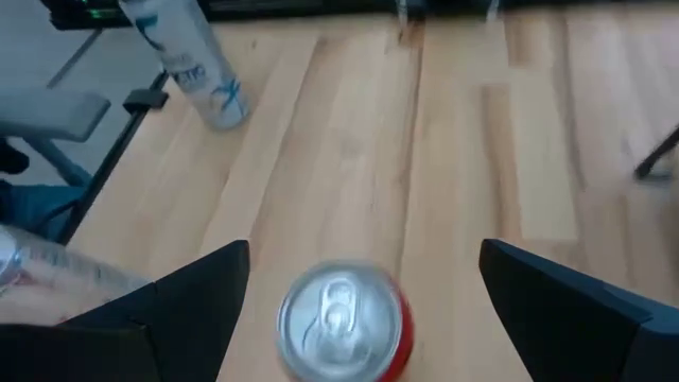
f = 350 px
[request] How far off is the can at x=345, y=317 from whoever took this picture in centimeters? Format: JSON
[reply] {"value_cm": 14.9}
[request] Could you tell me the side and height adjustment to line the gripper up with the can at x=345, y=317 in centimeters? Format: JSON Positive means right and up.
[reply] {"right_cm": -0.7, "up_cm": -4.7}
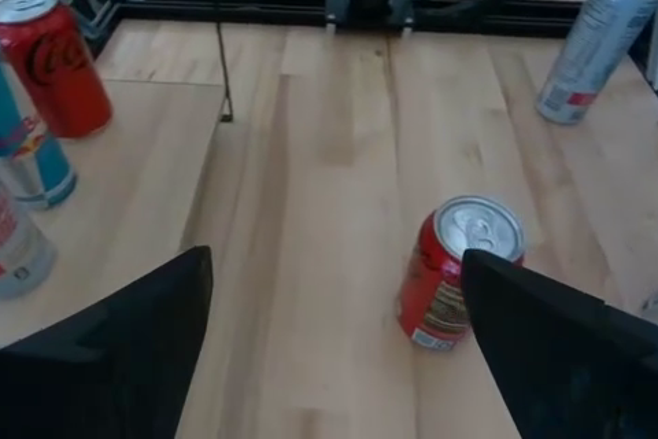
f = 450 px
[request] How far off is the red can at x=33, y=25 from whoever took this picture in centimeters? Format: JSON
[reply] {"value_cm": 33.8}
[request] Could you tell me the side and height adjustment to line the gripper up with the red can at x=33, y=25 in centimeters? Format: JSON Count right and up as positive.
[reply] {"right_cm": -22.3, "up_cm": 6.4}
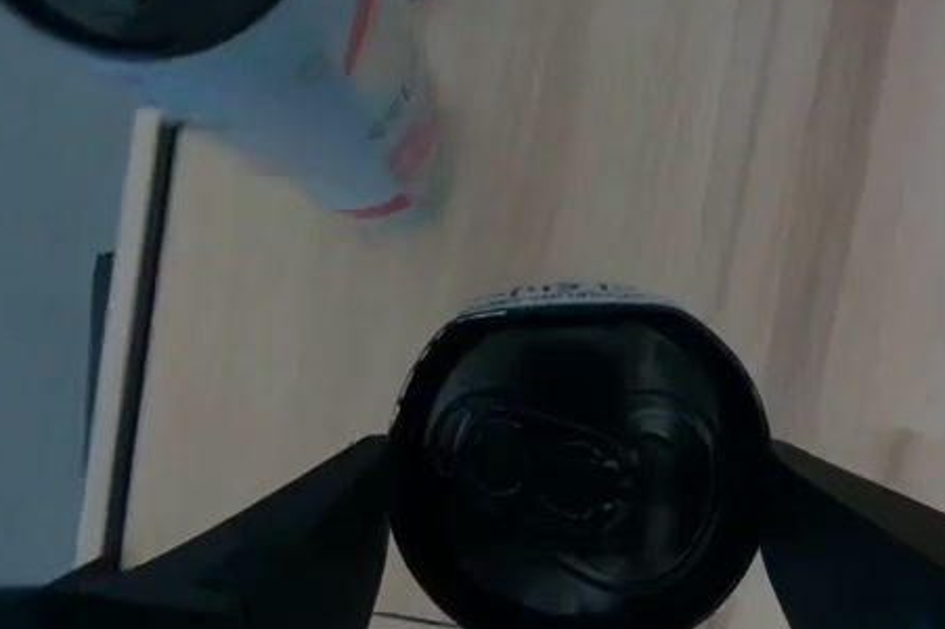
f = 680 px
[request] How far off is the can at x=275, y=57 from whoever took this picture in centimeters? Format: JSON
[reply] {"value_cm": 10.3}
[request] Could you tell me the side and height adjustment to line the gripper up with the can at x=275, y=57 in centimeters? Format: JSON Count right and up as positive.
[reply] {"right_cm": -4.9, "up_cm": 6.3}
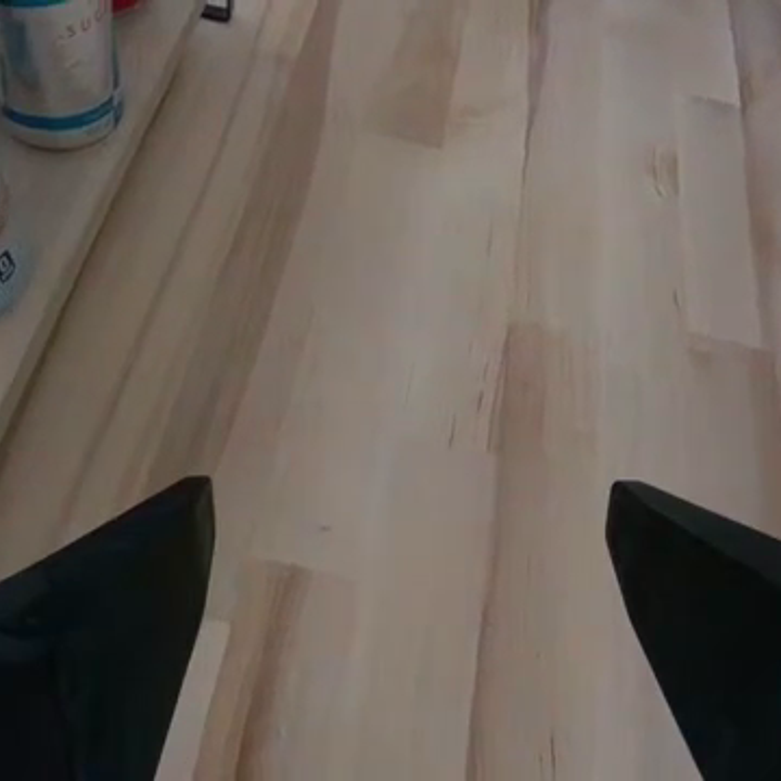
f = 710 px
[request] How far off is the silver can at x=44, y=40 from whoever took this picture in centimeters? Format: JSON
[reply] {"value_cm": 24.6}
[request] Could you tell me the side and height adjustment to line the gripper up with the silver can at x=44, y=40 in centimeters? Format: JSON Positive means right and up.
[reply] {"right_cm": -12.4, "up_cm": 9.0}
